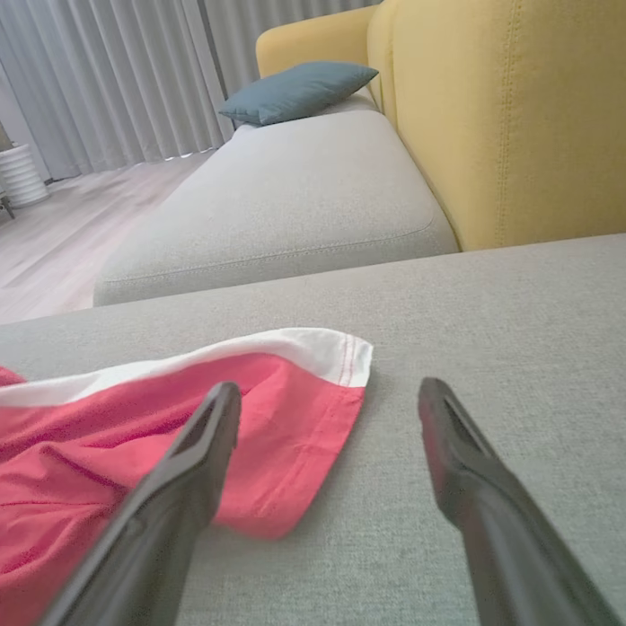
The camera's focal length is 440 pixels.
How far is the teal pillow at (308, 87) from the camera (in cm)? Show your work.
Physical span ≈ 53.3 cm
Opposite edges: (230, 118), (366, 66)
Span in the image = sqrt((366 - 230)^2 + (118 - 66)^2) = 146 px
Distance = focal length * physical span / span in the image = 440 * 53.3 / 146 = 160.6 cm
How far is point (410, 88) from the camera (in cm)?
99.9
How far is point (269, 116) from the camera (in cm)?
150.5
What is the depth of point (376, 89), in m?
1.77
